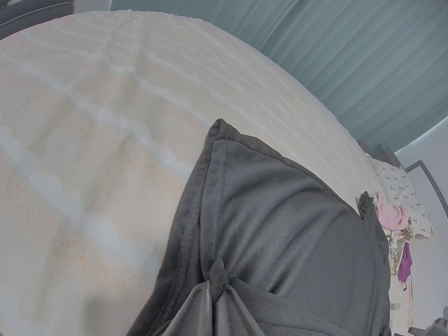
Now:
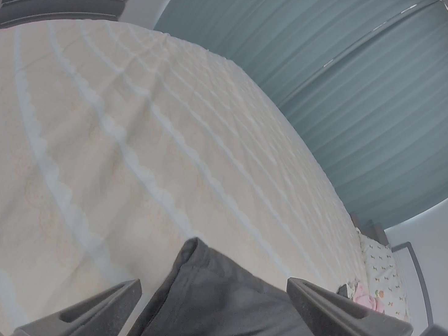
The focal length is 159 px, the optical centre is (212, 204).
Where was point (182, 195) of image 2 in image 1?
[196, 103]
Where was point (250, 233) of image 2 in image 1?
[263, 131]
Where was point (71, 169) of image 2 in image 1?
[100, 96]
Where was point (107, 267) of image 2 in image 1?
[150, 148]
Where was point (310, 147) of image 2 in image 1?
[301, 83]
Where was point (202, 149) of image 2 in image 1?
[200, 77]
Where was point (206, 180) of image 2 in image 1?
[211, 95]
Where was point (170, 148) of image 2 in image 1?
[174, 77]
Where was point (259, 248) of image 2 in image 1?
[274, 143]
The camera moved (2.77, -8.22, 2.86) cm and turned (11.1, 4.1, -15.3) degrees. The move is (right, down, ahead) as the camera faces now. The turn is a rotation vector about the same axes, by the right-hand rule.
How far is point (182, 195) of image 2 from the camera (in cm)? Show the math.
Match in image 1: (196, 103)
Lens distortion: too large to triangulate
Depth by eye ≈ 16.9 cm
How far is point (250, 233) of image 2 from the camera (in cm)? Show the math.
Match in image 1: (263, 131)
Lens distortion: too large to triangulate
Depth by eye ≈ 21.4 cm
